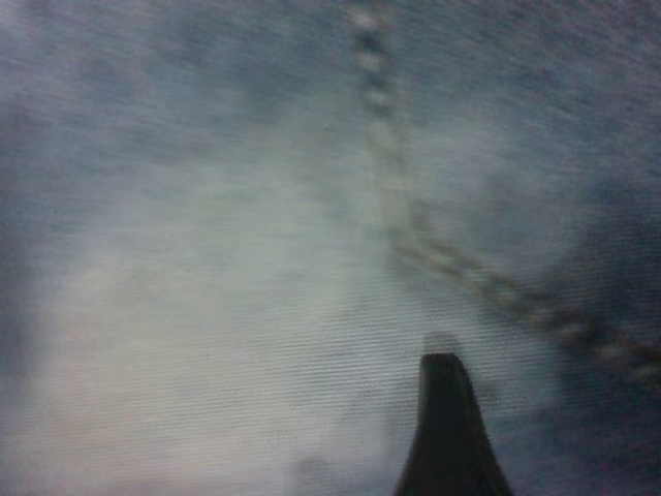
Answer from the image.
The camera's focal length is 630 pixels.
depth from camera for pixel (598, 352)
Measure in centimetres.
Approx. 12.2 cm
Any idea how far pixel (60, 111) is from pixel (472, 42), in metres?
Approx. 0.086 m
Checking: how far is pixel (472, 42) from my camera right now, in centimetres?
Approx. 12.5 cm
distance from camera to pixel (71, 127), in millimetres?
Approx. 134 mm
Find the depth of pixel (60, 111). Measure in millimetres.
Approx. 134 mm
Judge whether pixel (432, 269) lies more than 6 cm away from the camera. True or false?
True
